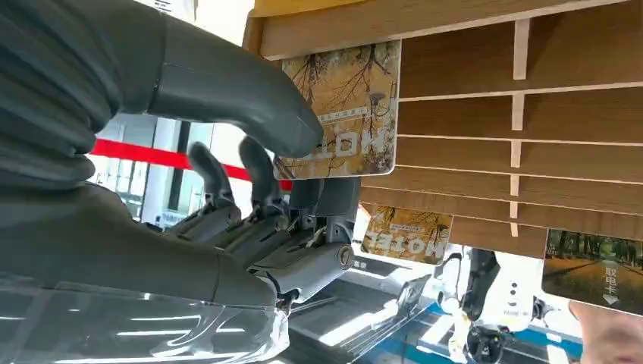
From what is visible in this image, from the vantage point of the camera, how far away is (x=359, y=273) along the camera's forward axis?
7902 millimetres

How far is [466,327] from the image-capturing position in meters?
1.919

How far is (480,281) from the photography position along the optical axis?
185.7 centimetres

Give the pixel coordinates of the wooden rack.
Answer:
[531,114]

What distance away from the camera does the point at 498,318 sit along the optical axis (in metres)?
1.775

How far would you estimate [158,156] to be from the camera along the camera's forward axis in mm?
974

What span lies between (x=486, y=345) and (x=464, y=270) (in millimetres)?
483

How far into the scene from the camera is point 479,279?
1.860 meters

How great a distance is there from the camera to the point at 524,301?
1.754 meters

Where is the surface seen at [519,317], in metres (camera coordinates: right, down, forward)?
(1.068, 0.716, 1.756)

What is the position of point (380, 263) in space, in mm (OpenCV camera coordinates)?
(1386, 1852, 7720)

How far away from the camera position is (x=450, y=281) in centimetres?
186.6

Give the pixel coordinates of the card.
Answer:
[344, 106]
